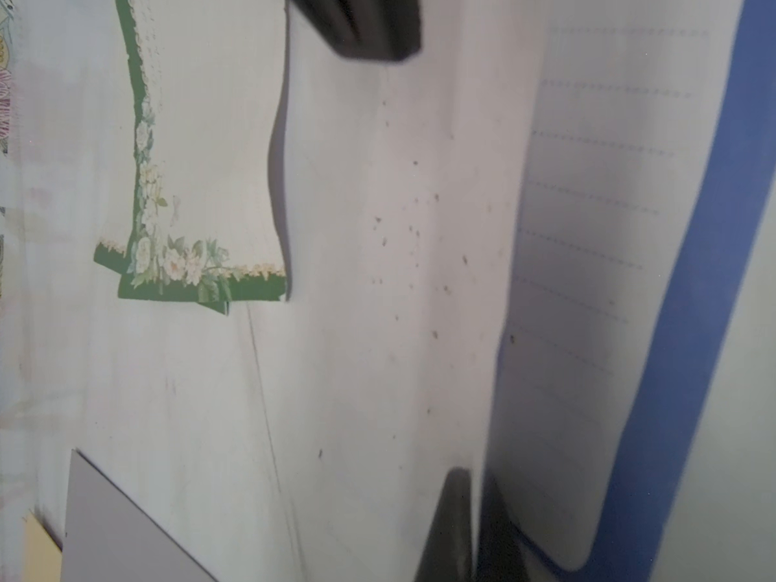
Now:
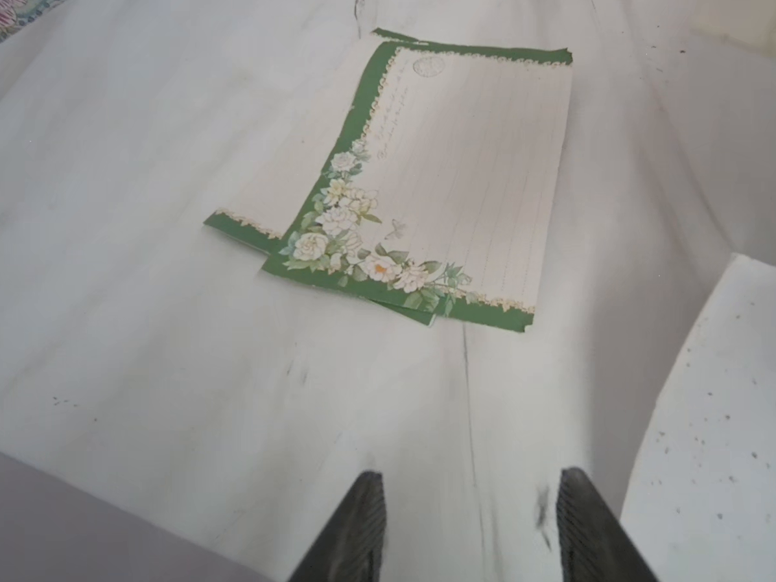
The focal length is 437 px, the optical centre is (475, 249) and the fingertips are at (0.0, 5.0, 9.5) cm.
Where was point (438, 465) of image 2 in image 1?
[253, 466]
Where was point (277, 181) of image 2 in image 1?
[117, 188]
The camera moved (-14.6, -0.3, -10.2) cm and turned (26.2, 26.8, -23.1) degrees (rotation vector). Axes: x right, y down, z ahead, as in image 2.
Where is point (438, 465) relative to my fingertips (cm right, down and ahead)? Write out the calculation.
Match in image 1: (253, 466)
Lens distortion: small
Without the rotation = (253, 466) rotated by (-26.2, -26.8, 23.1) degrees = (-753, 825)
Parallax in x = -753 - 438 = -1191 px
Pixels from centre = -753 - 475 = -1228 px
Depth = (focal length * move right - pixels from centre * move ahead) / parallax = (437 * (-14.6) - (-1228) * (-10.2)) / (-1191) = (-6380.2 - 12525.6) / (-1191) = -18905.8 / (-1191) = 15.9 cm
Right of the camera: about -1.3 cm
Down from the camera: about 7.4 cm
Offset = (right, down, depth) - fingertips = (-1.3, 7.4, 15.9) - (0.0, 5.0, 9.5) = (-1.3, 2.4, 6.4) cm
Would the fingertips close on that exact spot? no
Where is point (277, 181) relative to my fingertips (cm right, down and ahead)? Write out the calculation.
Match in image 1: (117, 188)
Lens distortion: small
Without the rotation = (117, 188) rotated by (-26.2, -26.8, 23.1) degrees = (-370, 121)
Parallax in x = -370 - 277 = -647 px
Pixels from centre = -370 - 475 = -845 px
Depth = (focal length * move right - pixels from centre * move ahead) / parallax = (437 * (-14.6) - (-845) * (-10.2)) / (-647) = (-6380.2 - 8619) / (-647) = -14999.2 / (-647) = 23.2 cm
Right of the camera: about -10.5 cm
Down from the camera: about -3.3 cm
Offset = (right, down, depth) - fingertips = (-10.5, -3.3, 23.2) - (0.0, 5.0, 9.5) = (-10.5, -8.3, 13.7) cm
Would the fingertips close on that exact spot? no
